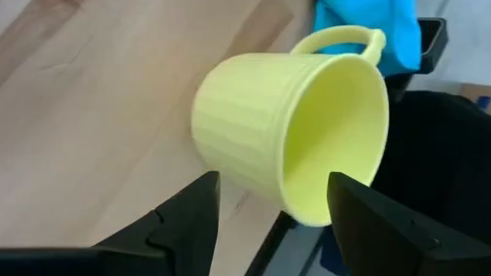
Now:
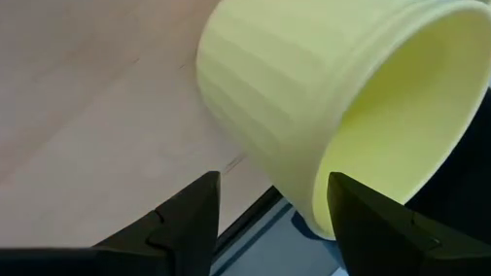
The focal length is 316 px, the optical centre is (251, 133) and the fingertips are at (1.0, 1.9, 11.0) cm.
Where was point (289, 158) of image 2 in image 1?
[266, 176]
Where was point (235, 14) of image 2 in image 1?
[209, 95]
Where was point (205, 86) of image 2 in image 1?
[201, 148]
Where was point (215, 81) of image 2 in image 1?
[205, 142]
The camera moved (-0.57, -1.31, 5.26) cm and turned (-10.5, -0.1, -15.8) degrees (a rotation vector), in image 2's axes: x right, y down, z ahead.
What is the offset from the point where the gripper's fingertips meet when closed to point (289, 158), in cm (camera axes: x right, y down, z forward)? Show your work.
Same point in image 1: (266, 176)
Lens distortion: small
With the camera's turn undone = (266, 176) rotated by (10.5, 0.1, 15.8) degrees = (262, 121)
Shift in y = 121 - 158 = -37 px
Pixels from centre = 121 - 133 = -12 px
Depth = (focal length * move down - pixels from centre * move ahead) / shift = (316 * (-1.31) - (-12) * 5.26) / (-37) = (-413.96 - (-63.12)) / (-37) = -350.84 / (-37) = 9.5 cm
Right of the camera = (x - centre x) * depth / focal length = (289 - 251) * 9.5 / 316 = 1.1 cm
Down from the camera = (y - centre y) * depth / focal length = (158 - 133) * 9.5 / 316 = 0.8 cm
Offset = (right, down, depth) - fingertips = (1.1, 0.8, 9.5) - (1.0, 1.9, 11.0) = (0.1, -1.1, -1.5) cm
If I closed now, would that point be between the fingertips? maybe
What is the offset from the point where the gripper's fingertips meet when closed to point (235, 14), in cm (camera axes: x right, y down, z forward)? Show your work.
Same point in image 1: (209, 95)
Lens distortion: small, but there's too little parallax to triangulate reliably
Depth ≈ 12.5 cm
Right of the camera = (x - centre x) * depth / focal length = (235 - 251) * 12.5 / 316 = -0.6 cm
Down from the camera = (y - centre y) * depth / focal length = (14 - 133) * 12.5 / 316 = -4.7 cm
Offset = (right, down, depth) - fingertips = (-0.6, -4.7, 12.5) - (1.0, 1.9, 11.0) = (-1.6, -6.6, 1.5) cm
If I closed now, would that point be between the fingertips? no
